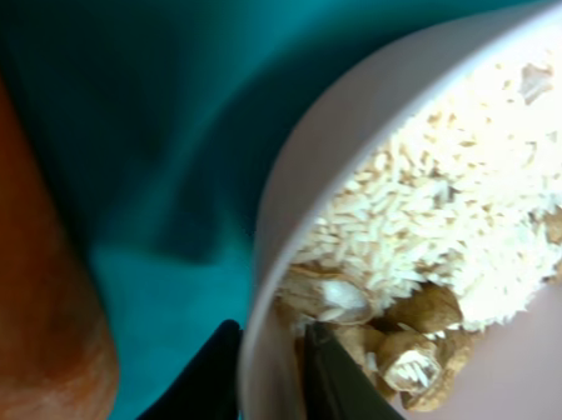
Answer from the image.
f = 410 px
How is the rice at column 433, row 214 positioned relative to the gripper's fingertips? Answer with x, y, z in m, where the camera axes are x right, y down, z forward. (0.040, -0.029, 0.005)
How would the fingertips need to move, in m along the camera axes x right, y down, z forward, to reach the carrot? Give x, y, z. (-0.046, -0.015, -0.023)
